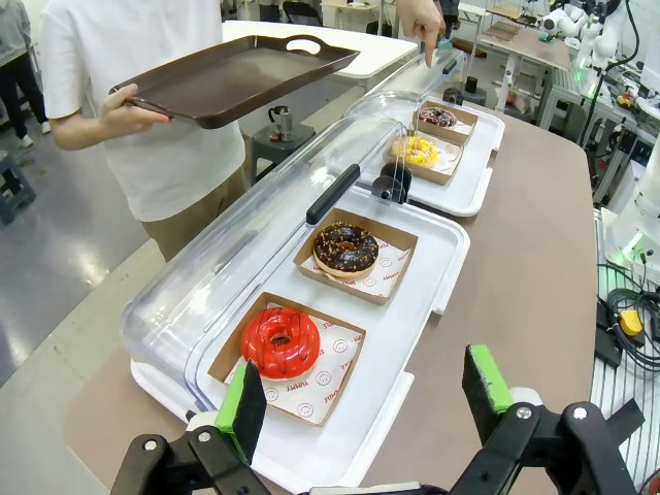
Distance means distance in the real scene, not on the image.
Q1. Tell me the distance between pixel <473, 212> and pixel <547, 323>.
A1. I get 22.2 centimeters.

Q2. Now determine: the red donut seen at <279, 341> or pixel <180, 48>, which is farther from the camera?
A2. Pixel <180, 48> is farther.

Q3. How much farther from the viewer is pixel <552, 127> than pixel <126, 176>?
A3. Approximately 169.9 centimeters.

